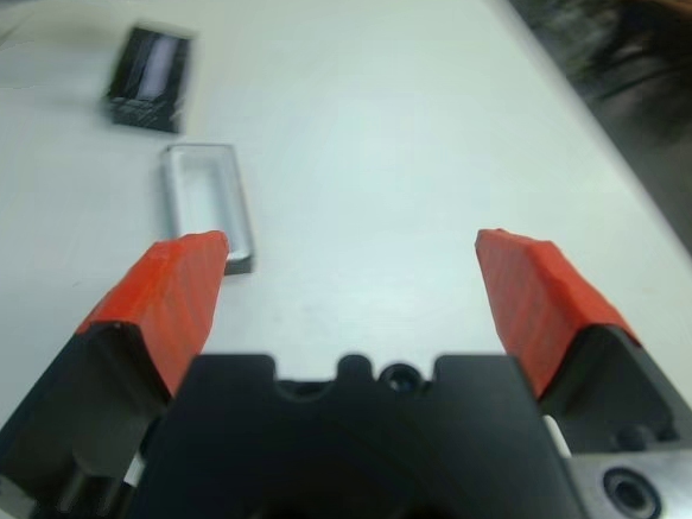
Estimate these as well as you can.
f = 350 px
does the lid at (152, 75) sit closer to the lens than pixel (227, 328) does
No.
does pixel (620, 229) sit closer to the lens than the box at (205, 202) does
No.
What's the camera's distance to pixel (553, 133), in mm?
521
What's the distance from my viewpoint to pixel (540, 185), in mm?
440
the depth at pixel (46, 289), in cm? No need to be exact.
21
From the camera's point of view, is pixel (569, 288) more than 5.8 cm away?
Yes.
